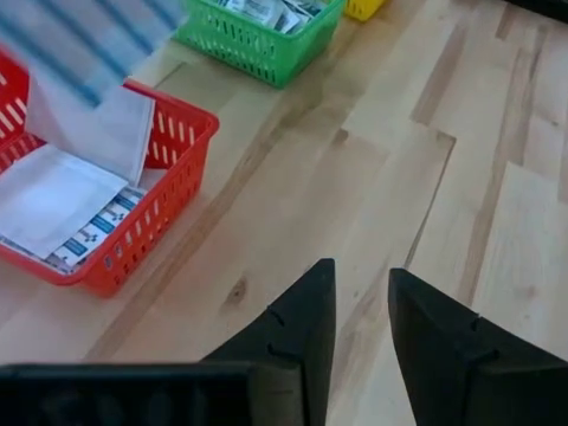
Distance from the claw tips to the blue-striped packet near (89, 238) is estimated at 16.5 cm.
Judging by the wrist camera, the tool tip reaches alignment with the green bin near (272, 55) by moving up.
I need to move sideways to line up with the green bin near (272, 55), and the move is 5.0 cm left.
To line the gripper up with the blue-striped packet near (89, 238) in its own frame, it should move 13.6 cm left and 2.5 cm down.
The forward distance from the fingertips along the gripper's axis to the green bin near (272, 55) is 21.3 cm.
